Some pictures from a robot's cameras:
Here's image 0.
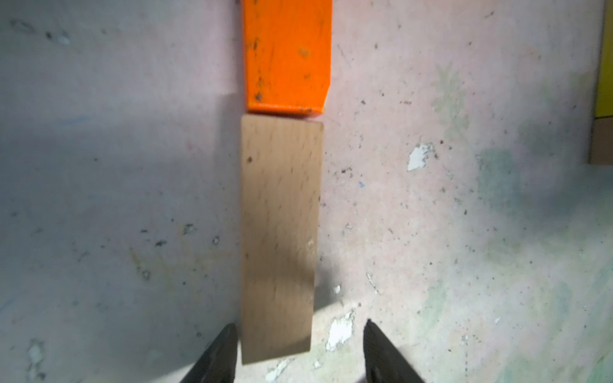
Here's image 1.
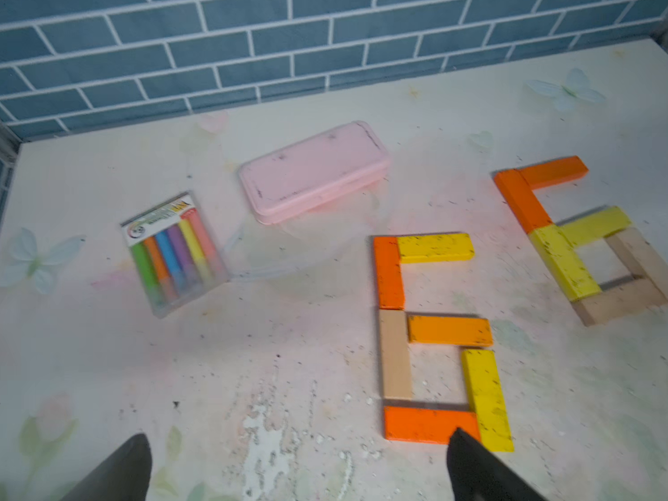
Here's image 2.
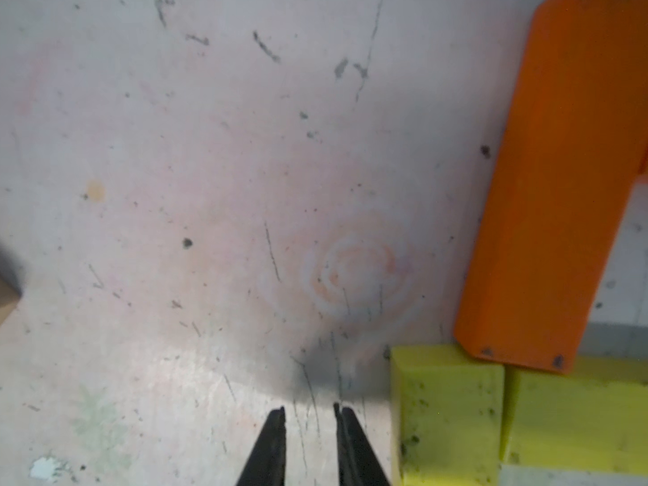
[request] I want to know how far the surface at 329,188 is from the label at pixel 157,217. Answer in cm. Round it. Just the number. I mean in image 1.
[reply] 23
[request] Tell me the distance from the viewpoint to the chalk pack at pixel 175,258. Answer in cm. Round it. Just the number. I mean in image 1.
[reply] 36
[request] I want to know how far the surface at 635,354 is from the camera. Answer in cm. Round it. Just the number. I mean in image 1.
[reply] 37
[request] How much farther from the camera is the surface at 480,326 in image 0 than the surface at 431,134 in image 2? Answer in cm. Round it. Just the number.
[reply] 5
